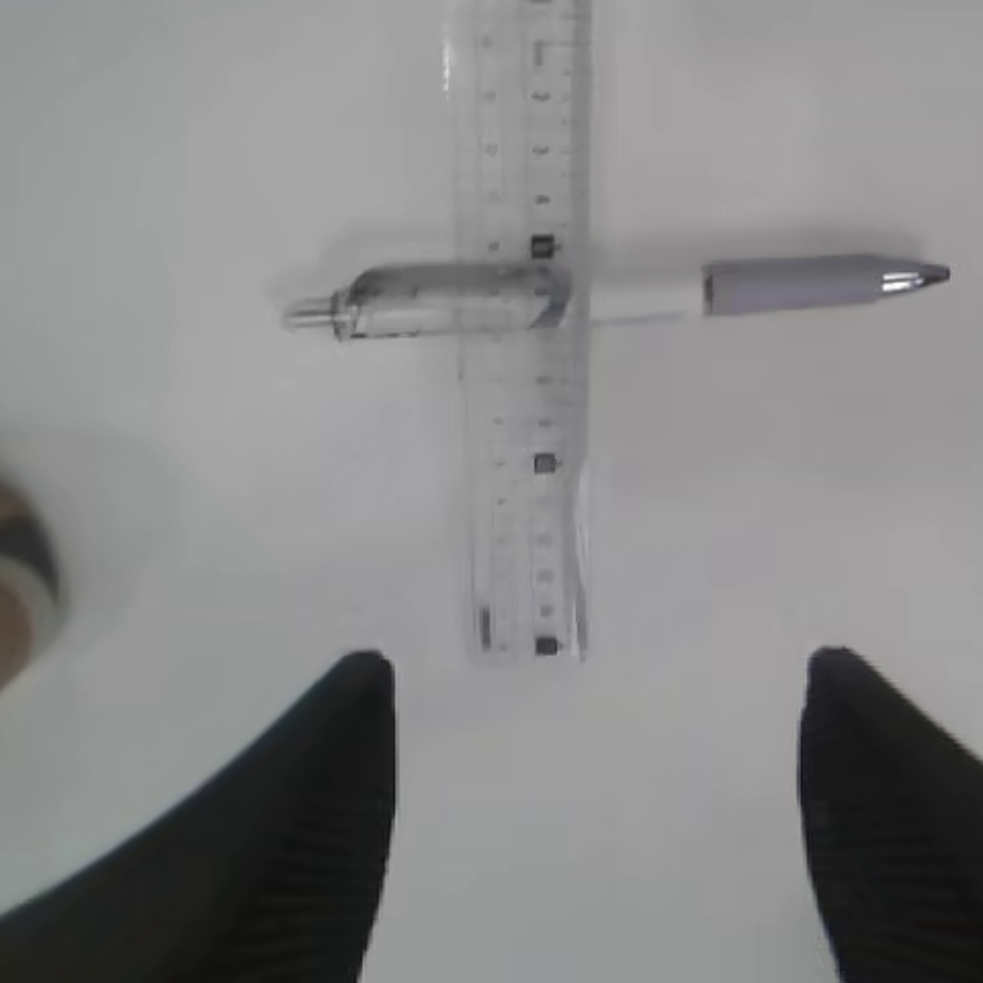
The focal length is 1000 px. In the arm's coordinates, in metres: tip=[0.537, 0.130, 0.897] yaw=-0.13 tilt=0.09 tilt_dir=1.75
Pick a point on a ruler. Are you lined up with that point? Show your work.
Ruler: at (519, 52)
Spot straight below the gripper: (608, 445)
Offset right in the picture ≈ -0.019 m
Offset up in the picture ≈ 0.087 m
Picture right, in the arm's axes = (cos(yaw), sin(yaw)) = (cos(-0.13), sin(-0.13)) = (0.992, -0.130)
Picture up, in the arm's axes = (-sin(yaw), cos(yaw)) = (0.130, 0.992)
Move = offset right × picture right + offset up × picture up = -0.019 × (0.992, -0.130) + 0.087 × (0.130, 0.992) = (-0.008, 0.089) m
New position = tip + move = (0.537, 0.130) + (-0.008, 0.089) = (0.529, 0.219) m
Length of the move = √((-0.008)² + 0.089²) = 0.089 m
Lined up (within 0.02 m)? 0.089 ≥ 0.02, so no
